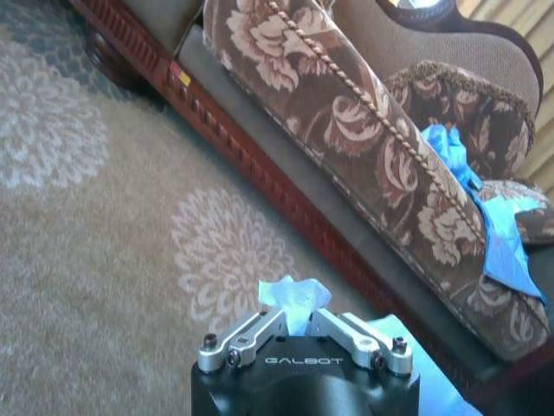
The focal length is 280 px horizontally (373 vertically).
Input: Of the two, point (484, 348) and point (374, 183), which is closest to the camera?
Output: Point (374, 183).
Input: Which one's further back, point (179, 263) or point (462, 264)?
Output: Point (462, 264).
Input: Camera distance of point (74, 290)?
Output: 439 millimeters.
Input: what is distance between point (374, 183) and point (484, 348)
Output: 682 millimeters.
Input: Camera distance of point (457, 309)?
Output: 862 millimeters.
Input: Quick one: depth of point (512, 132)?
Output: 1372 millimeters.
